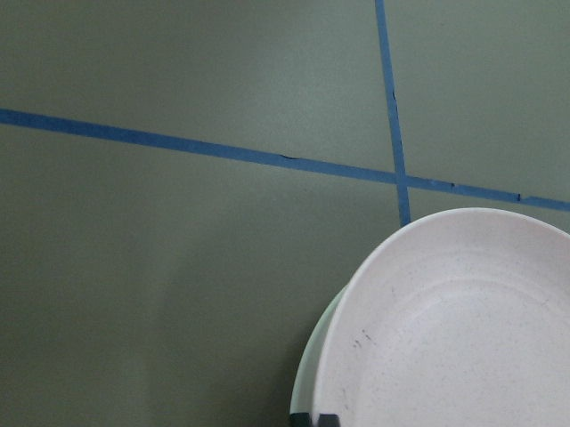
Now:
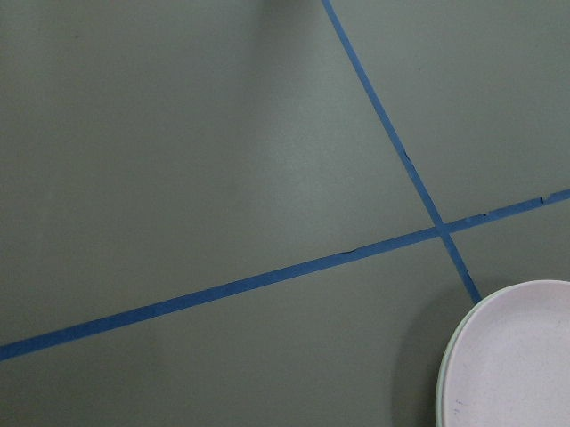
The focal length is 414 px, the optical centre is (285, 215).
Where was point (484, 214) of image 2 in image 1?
[452, 184]
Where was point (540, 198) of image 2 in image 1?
[517, 195]
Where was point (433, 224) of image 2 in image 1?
[393, 170]
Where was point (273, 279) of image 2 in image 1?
[190, 148]
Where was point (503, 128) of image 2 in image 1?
[506, 115]
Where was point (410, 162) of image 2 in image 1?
[394, 102]
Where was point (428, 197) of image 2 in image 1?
[400, 143]
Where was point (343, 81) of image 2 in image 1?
out of view
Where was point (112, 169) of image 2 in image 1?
out of view
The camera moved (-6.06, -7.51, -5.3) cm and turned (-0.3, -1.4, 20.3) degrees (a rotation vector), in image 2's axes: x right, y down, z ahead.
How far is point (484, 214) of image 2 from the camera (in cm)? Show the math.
Match in image 1: (452, 184)
Lens distortion: small
Corrected for the turn = (452, 184) rotated by (0.3, 1.4, -20.3) degrees = (442, 123)
Shift in y = 123 - 214 = -91 px
Pixels from centre = 123 - 215 = -92 px
Depth = (focal length × move down - pixels from centre × move ahead) / shift = (414 × (-7.51) - (-92) × (-5.3)) / (-91) = (-3109.14 - 487.6) / (-91) = -3596.74 / (-91) = 39.5 cm
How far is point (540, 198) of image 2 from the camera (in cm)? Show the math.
Match in image 1: (517, 195)
Lens distortion: small
Corrected for the turn = (517, 195) rotated by (0.3, 1.4, -20.3) degrees = (508, 110)
Shift in y = 110 - 198 = -88 px
Pixels from centre = 110 - 215 = -105 px
Depth = (focal length × move down - pixels from centre × move ahead) / shift = (414 × (-7.51) - (-105) × (-5.3)) / (-88) = (-3109.14 - 556.5) / (-88) = -3665.64 / (-88) = 41.7 cm
